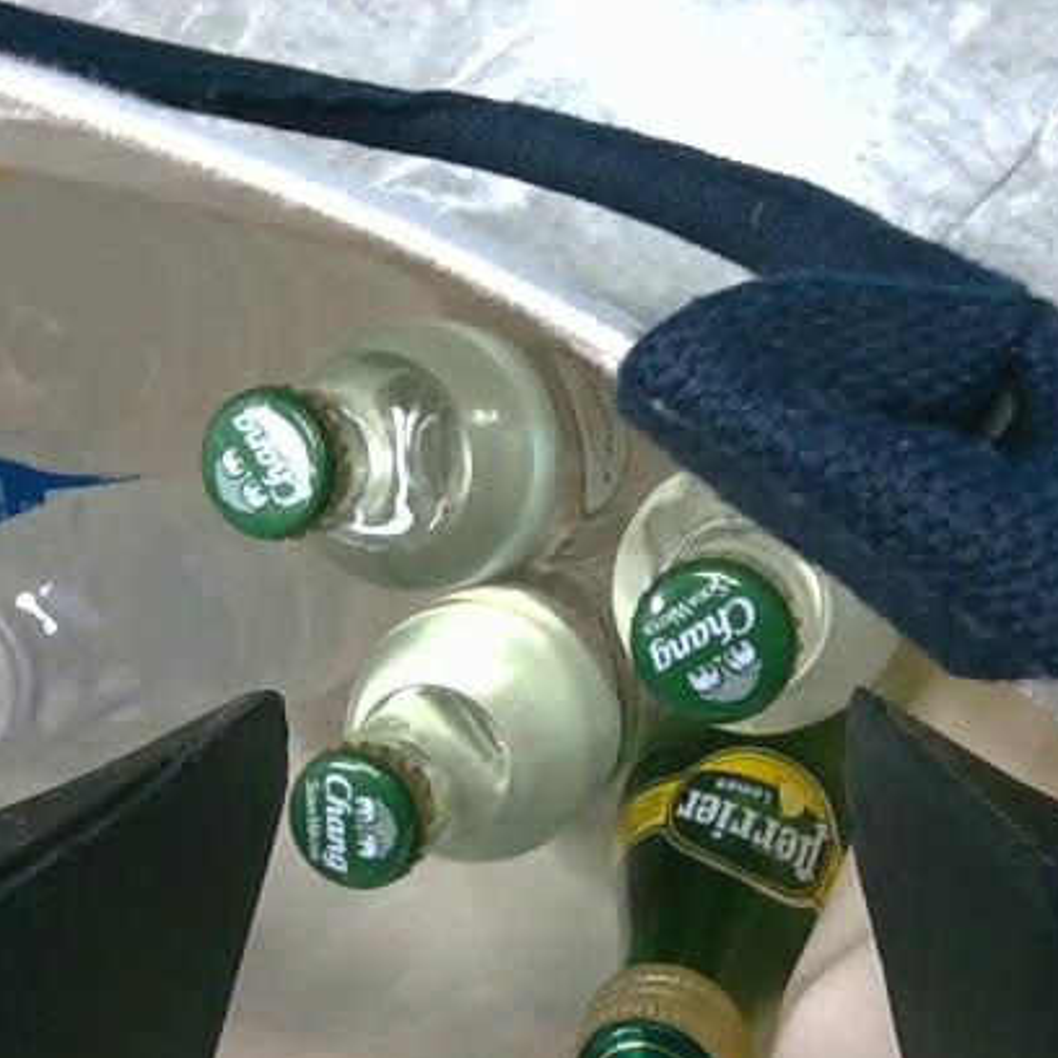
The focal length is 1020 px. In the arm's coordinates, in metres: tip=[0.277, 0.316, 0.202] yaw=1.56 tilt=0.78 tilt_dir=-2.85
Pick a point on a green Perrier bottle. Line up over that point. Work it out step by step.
Green Perrier bottle: at (722, 869)
Going straight down, the gripper lands at: (751, 570)
Error right in the image ≈ 0.015 m (measured parallel to the ground, though from here the point appears left of the landing spot)
Error up in the image ≈ -0.045 m
Image right, in the arm's axes = (cos(yaw), sin(yaw)) = (cos(1.56), sin(1.56)) = (0.011, 1.000)
Image up, in the arm's axes = (-sin(yaw), cos(yaw)) = (-1.000, 0.011)
Move = error right * image right + error up * image up = 0.015 * (0.011, 1.000) + (-0.045) * (-1.000, 0.011) = (0.045, 0.015) m
New position = tip + move = (0.277, 0.316) + (0.045, 0.015) = (0.322, 0.331) m
Distance to move = sqrt(0.045^2 + 0.015^2) = 0.047 m
Lined up before moving (within 0.02 m)? 0.047 >= 0.02, so no
